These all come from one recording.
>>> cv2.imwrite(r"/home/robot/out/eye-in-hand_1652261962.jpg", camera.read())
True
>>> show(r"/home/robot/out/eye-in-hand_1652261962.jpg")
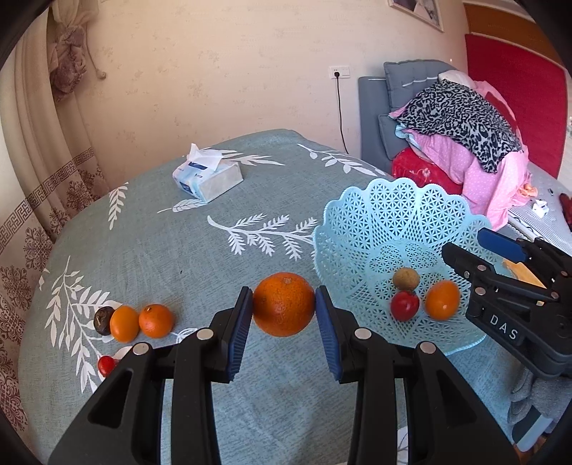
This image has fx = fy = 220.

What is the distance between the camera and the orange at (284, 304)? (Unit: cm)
About 11.3 cm from the camera.
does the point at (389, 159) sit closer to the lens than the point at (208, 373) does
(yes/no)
No.
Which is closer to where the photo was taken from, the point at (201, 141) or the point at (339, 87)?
The point at (201, 141), I think.
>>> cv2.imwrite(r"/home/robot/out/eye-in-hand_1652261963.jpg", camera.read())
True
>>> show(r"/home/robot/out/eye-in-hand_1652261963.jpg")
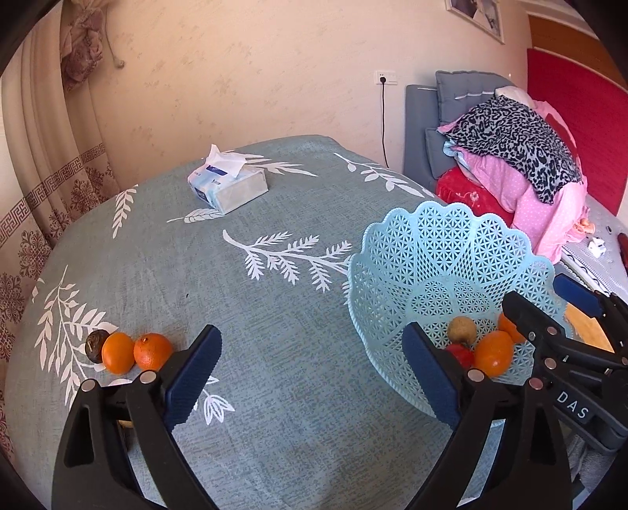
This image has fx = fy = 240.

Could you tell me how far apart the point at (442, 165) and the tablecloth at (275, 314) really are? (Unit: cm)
I get 147.0 cm.
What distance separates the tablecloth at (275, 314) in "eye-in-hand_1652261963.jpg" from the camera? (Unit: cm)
Roughly 22.0 cm.
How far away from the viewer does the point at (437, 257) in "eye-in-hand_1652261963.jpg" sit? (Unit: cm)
23.4 cm from the camera.
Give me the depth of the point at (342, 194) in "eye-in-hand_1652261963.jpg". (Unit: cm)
Estimated at 36.2 cm.
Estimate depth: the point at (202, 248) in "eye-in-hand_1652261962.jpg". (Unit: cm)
Approximately 29.3 cm.
